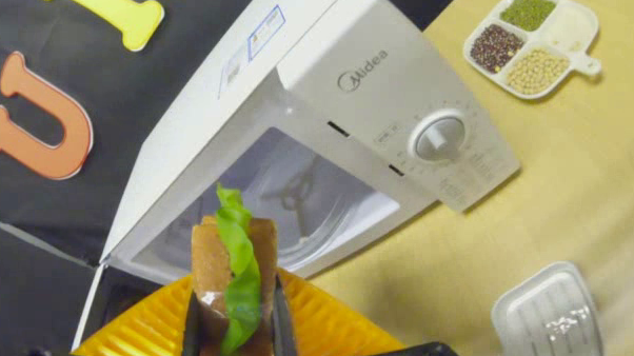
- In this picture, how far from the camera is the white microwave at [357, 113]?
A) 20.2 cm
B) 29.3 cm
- A)
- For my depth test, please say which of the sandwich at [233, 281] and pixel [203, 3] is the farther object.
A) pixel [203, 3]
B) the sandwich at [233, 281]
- A)
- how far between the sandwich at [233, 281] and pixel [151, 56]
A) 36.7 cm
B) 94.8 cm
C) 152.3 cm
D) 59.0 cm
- D)
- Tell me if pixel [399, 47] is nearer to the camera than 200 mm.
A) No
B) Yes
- B)
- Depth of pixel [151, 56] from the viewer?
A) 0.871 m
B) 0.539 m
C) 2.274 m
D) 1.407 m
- B)
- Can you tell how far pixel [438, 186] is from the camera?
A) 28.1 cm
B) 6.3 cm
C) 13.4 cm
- A)
